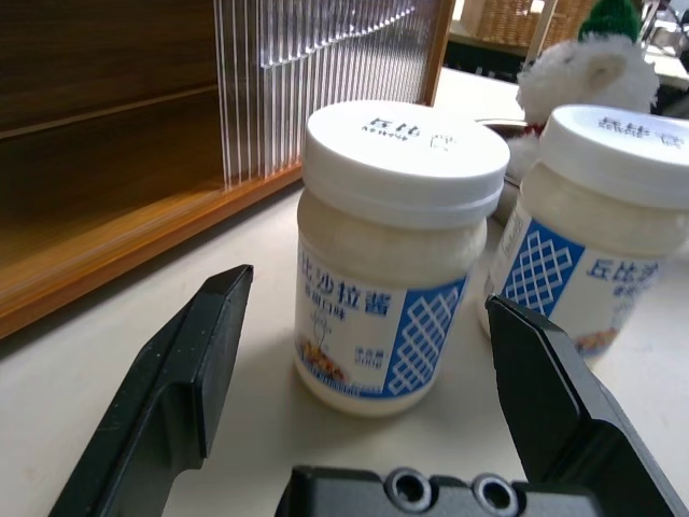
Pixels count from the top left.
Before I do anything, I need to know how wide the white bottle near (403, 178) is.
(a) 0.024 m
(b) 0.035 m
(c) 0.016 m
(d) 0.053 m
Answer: (d) 0.053 m
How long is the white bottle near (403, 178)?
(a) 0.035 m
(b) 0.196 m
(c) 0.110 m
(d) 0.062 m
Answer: (c) 0.110 m
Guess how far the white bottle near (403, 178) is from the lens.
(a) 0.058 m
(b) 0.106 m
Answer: (b) 0.106 m
